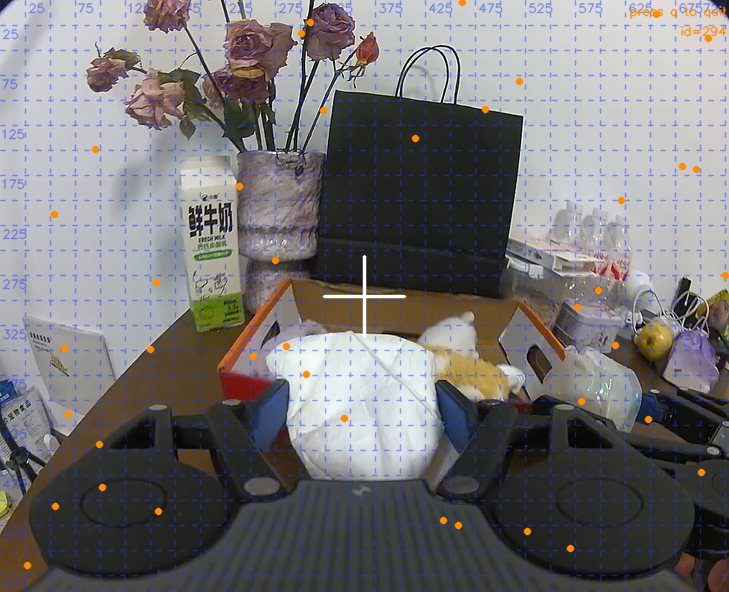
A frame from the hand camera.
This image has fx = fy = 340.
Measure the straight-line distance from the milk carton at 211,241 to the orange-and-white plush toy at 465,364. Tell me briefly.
Looks like 33.2 cm.

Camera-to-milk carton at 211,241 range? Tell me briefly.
That's 39.9 cm.

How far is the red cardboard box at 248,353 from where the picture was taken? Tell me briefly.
It's about 30.0 cm away.

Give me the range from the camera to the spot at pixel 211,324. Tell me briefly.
43.8 cm or so.

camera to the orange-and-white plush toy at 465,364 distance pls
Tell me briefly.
Around 28.0 cm.

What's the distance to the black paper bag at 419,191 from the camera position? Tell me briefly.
41.5 cm or so.

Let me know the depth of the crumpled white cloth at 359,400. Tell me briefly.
Somewhere near 13.7 cm.

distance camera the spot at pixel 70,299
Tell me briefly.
Estimated at 62.2 cm.

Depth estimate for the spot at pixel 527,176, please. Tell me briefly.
Close to 49.8 cm.

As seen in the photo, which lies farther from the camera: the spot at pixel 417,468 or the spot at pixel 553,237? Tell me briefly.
the spot at pixel 553,237

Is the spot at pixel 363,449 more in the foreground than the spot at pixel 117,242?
yes

